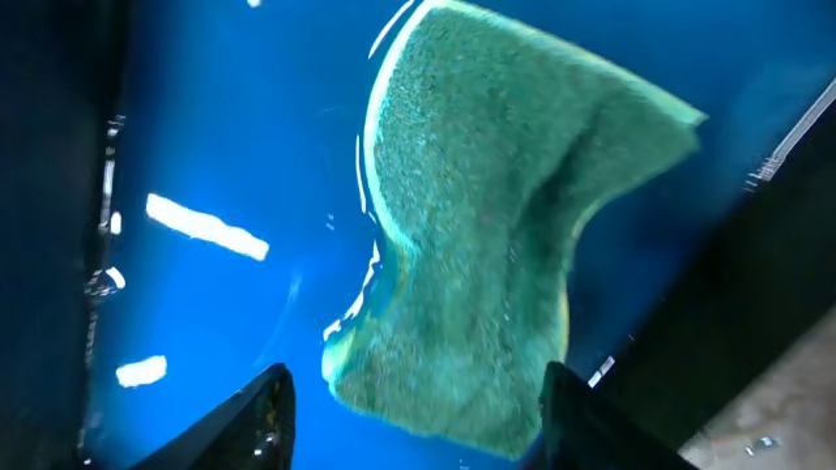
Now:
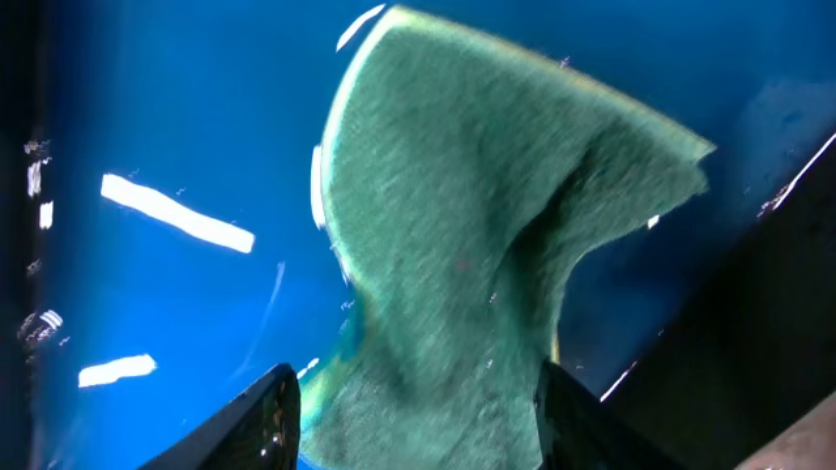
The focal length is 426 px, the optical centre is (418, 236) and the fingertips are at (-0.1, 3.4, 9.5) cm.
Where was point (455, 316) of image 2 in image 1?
[479, 264]
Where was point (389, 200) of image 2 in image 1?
[426, 155]
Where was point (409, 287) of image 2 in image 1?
[440, 235]
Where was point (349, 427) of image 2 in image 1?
[380, 373]
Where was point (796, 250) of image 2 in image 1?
[784, 214]
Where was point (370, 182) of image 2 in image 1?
[411, 138]
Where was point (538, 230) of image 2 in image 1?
[553, 184]
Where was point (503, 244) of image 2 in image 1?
[522, 197]
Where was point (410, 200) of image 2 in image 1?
[444, 155]
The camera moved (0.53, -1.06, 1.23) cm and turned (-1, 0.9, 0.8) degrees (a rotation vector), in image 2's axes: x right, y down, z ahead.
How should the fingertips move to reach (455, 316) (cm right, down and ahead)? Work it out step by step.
Same point in image 1: (479, 264)
Lens distortion: small
With the camera's turn undone = (479, 264) rotated by (1, -0.9, -0.8) degrees = (472, 256)
Disparity in y = 256 − 316 = -60 px
Pixels from centre = 256 − 236 = 20 px
Depth = (focal length × move down − pixels from centre × move ahead) ÷ disparity = (426 × (-1.06) − 20 × 1.23) ÷ (-60) = (-451.56 − 24.6) ÷ (-60) = -476.16 ÷ (-60) = 7.9 cm
Right of the camera = (x − centre x) × depth ÷ focal length = (455 − 418) × 7.9 ÷ 426 = 0.7 cm
Down from the camera = (y − centre y) × depth ÷ focal length = (316 − 236) × 7.9 ÷ 426 = 1.5 cm
Offset = (right, down, depth) − fingertips = (0.7, 1.5, 7.9) − (-0.1, 3.4, 9.5) = (0.8, -1.9, -1.6) cm
Would closing now pinch that exact spot? no
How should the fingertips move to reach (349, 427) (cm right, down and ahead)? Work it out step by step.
Same point in image 1: (380, 373)
Lens distortion: small
With the camera's turn undone = (380, 373) rotated by (1, -0.9, -0.8) degrees = (375, 366)
Disparity in y = 366 − 427 = -61 px
Pixels from centre = 366 − 236 = 130 px
Depth = (focal length × move down − pixels from centre × move ahead) ÷ disparity = (426 × (-1.06) − 130 × 1.23) ÷ (-61) = (-451.56 − 159.9) ÷ (-61) = -611.46 ÷ (-61) = 10.0 cm
Right of the camera = (x − centre x) × depth ÷ focal length = (349 − 418) × 10.0 ÷ 426 = -1.6 cm
Down from the camera = (y − centre y) × depth ÷ focal length = (427 − 236) × 10.0 ÷ 426 = 4.5 cm
Offset = (right, down, depth) − fingertips = (-1.6, 4.5, 10.0) − (-0.1, 3.4, 9.5) = (-1.5, 1.1, 0.5) cm
Would closing now pinch that exact spot? maybe
